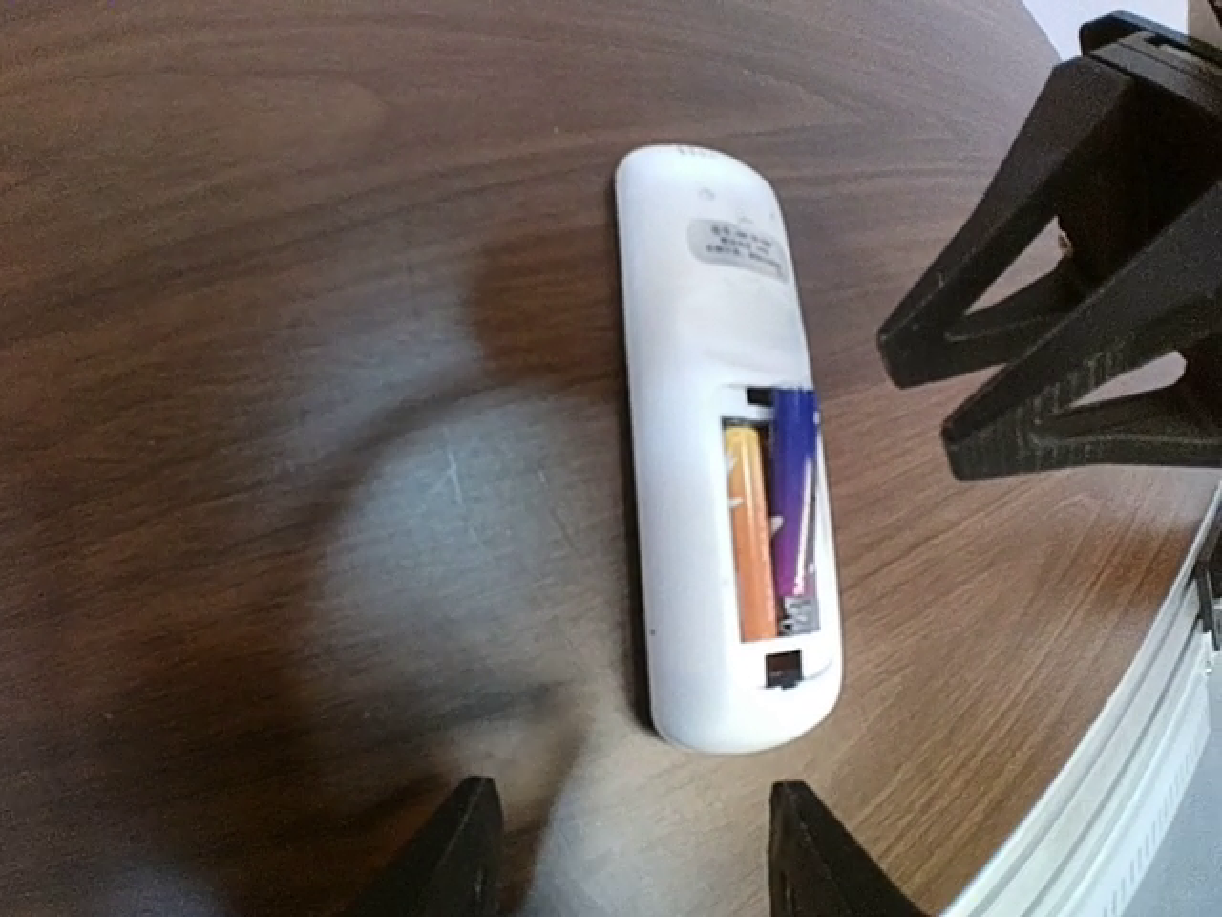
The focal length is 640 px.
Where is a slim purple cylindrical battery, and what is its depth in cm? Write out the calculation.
Position in the image: (795, 409)
Opposite edges: (795, 390), (795, 598)
Size in pixels = 598 − 390 = 208 px
Physical size ≈ 4.4 cm
Depth = focal length × physical size / size in pixels = 640 × 4.4 / 208 = 13.5 cm
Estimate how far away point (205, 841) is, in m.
0.086
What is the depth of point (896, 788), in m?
0.156
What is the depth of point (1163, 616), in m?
0.272
